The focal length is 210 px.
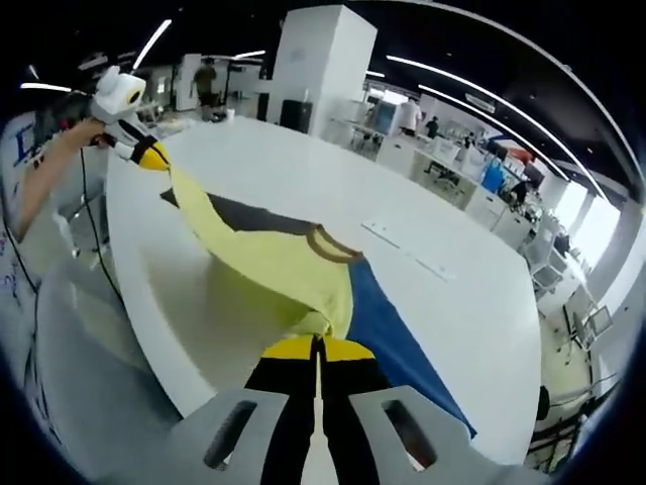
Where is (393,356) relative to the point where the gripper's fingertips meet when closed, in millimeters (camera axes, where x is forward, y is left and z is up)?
(171, -108, -127)

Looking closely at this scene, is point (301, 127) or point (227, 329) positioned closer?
point (227, 329)

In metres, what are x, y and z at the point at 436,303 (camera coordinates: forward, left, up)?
(0.408, -0.258, -0.132)

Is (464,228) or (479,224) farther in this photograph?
(479,224)

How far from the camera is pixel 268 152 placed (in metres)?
0.88

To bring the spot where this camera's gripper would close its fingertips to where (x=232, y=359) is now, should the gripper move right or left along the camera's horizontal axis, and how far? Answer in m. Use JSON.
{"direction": "left", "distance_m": 0.134}

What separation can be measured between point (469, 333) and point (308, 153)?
0.95 metres

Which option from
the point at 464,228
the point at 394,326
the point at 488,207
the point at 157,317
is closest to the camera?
the point at 157,317

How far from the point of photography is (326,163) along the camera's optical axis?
35.12 inches

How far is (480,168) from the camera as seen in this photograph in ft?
5.58

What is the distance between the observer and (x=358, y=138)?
3.77 metres

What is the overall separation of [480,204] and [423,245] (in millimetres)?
1822

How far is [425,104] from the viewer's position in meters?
4.68

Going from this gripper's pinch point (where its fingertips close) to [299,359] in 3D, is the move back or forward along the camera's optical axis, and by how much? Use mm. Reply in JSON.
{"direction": "back", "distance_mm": 43}

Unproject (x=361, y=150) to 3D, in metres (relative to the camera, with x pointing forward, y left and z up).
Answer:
(3.573, -0.766, 1.695)

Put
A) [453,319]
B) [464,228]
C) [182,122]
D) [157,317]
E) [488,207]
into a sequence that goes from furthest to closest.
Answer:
1. [488,207]
2. [182,122]
3. [464,228]
4. [453,319]
5. [157,317]

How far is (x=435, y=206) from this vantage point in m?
0.81

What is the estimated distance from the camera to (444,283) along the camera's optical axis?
18.25 inches

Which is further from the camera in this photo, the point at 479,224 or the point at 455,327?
the point at 479,224

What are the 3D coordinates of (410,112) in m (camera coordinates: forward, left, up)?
(3.190, -1.691, 2.440)

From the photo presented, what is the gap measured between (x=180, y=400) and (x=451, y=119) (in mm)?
6945

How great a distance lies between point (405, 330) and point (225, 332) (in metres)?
0.30

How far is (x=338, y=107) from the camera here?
8.751 feet

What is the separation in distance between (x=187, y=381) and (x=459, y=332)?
1.649 feet

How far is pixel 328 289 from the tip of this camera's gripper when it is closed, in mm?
256

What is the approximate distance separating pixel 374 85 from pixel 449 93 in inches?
85.55

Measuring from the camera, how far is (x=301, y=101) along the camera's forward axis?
2278 millimetres
